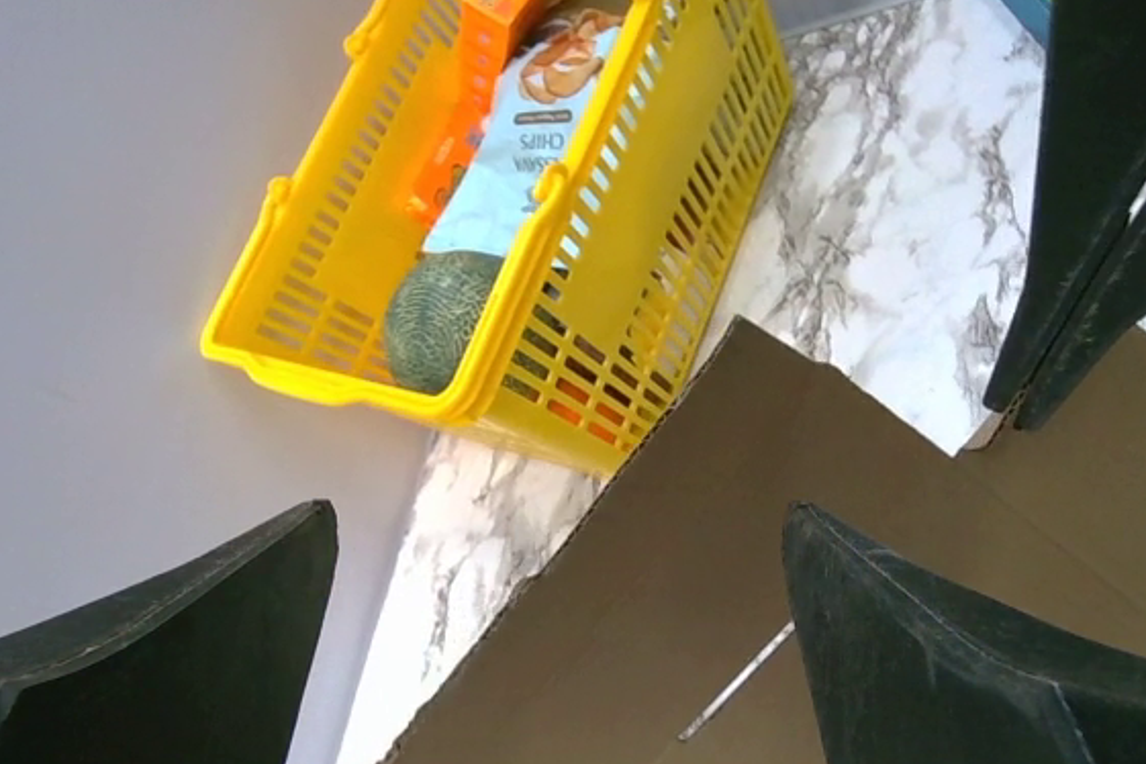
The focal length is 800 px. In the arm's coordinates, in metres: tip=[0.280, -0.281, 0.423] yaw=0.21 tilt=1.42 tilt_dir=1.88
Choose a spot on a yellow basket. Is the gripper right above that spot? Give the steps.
Yellow basket: pixel (591, 327)
Going straight down, the gripper lands at: (984, 753)
Error right in the picture ≈ -0.154 m
Error up in the picture ≈ 0.254 m
Picture right, in the arm's axes = (cos(yaw), sin(yaw)) = (cos(0.21), sin(0.21)) = (0.978, 0.208)
Picture up, in the arm's axes = (-sin(yaw), cos(yaw)) = (-0.208, 0.978)
Move = error right × picture right + error up × picture up = -0.154 × (0.978, 0.208) + 0.254 × (-0.208, 0.978) = (-0.203, 0.216) m
Target = tip + move = (0.280, -0.281) + (-0.203, 0.216) = (0.077, -0.065) m
Length of the move = √((-0.203)² + 0.216²) = 0.296 m
Lined up (within 0.02 m)? 0.296 ≥ 0.02, so no
